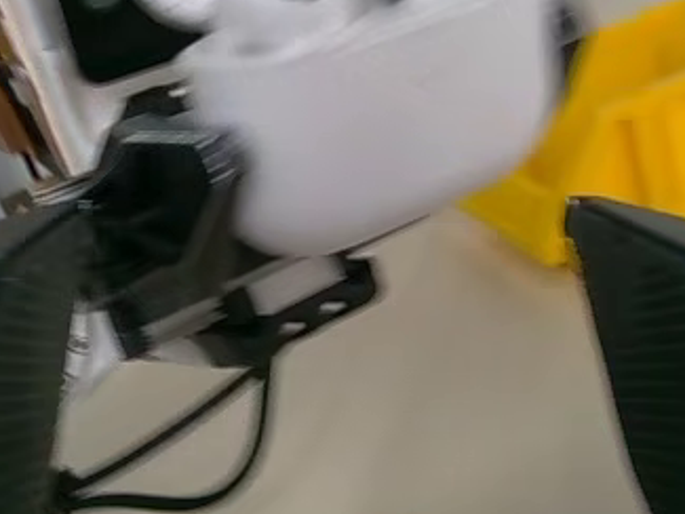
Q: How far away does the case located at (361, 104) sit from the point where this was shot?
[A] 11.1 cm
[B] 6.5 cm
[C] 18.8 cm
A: [A]
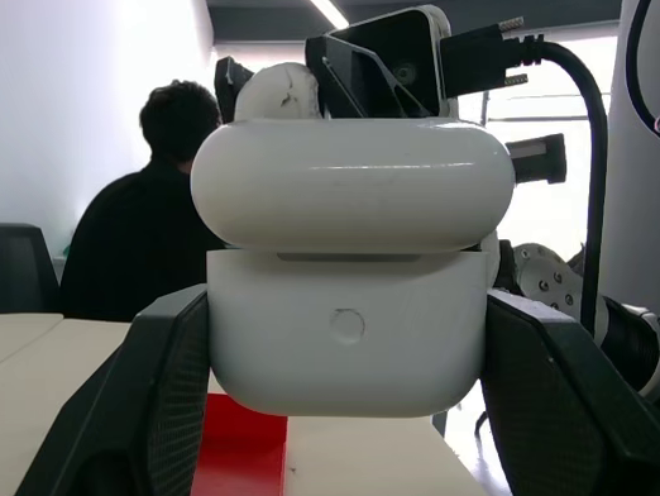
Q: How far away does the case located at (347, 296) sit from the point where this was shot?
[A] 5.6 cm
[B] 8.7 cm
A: [B]
